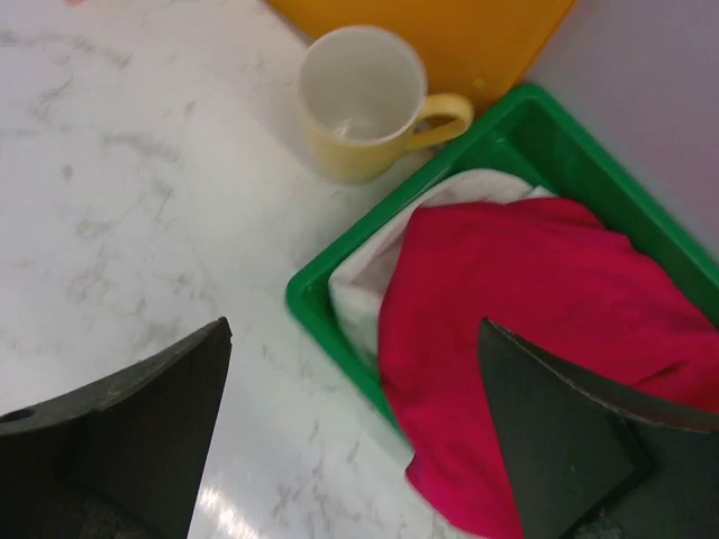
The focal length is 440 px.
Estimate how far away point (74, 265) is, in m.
0.344
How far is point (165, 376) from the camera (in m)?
0.099
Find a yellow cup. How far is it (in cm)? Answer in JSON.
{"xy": [363, 79], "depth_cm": 30.7}
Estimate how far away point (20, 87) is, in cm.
36.5
